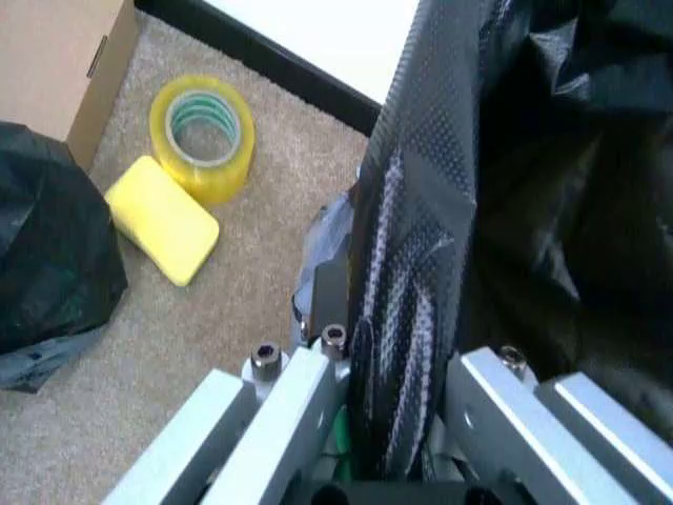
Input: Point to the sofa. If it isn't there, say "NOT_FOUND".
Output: NOT_FOUND
Input: Between the spot at pixel (39, 282) and the spot at pixel (233, 312), which is at greater depth?
Output: the spot at pixel (233, 312)
Input: Where in the image can you see the tape roll? If it isn't there, say "NOT_FOUND".
Output: (204, 137)
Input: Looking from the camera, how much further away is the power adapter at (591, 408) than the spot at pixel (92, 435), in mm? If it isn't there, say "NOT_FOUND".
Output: NOT_FOUND
Input: what is distance of the spot at pixel (114, 398) to the camera
Measure in mm.
Output: 335mm
